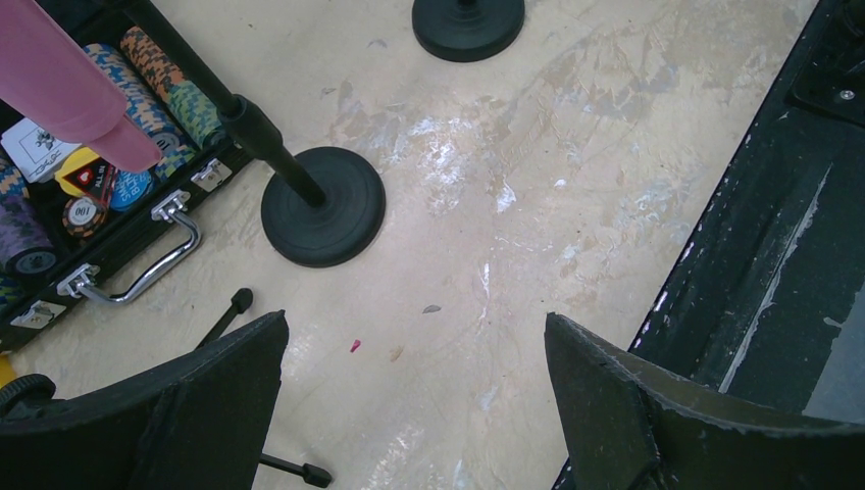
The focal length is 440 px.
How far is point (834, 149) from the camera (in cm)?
34.0
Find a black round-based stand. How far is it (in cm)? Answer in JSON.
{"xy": [466, 30], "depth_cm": 40.8}
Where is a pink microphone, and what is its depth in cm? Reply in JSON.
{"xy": [55, 87], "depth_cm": 15.8}
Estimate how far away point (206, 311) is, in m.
0.373
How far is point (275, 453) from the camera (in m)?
0.332
